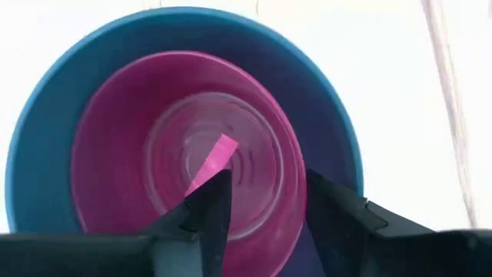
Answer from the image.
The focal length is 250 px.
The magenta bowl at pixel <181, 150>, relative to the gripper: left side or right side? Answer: Left.
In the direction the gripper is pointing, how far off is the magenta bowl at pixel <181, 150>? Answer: Approximately 52 millimetres.
